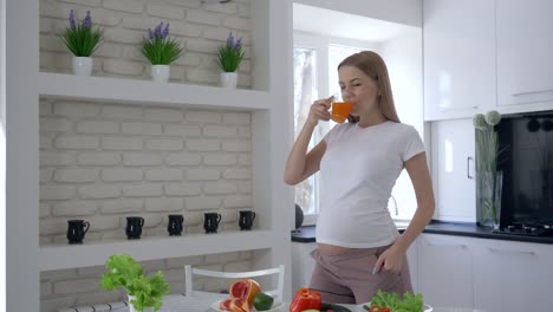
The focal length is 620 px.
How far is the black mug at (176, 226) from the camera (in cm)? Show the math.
Endpoints: (175, 214), (175, 236)
True size ≈ 10.2 cm
Size in pixels = 236 − 214 = 22 px
Depth = focal length × true size / size in pixels = 620 × 10.2 / 22 = 287.5 cm
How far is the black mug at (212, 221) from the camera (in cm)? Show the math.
Endpoints: (212, 212), (212, 233)
True size ≈ 10.0 cm
Size in pixels = 233 − 212 = 21 px
Depth = focal length × true size / size in pixels = 620 × 10.0 / 21 = 295.2 cm
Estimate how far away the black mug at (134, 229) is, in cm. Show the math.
Endpoints: (134, 216), (134, 239)
True size ≈ 10.2 cm
Size in pixels = 239 − 216 = 23 px
Depth = focal length × true size / size in pixels = 620 × 10.2 / 23 = 275.0 cm
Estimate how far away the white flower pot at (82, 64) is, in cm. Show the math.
Endpoints: (72, 65), (92, 65)
True size ≈ 8.6 cm
Size in pixels = 92 − 72 = 20 px
Depth = focal length × true size / size in pixels = 620 × 8.6 / 20 = 266.6 cm
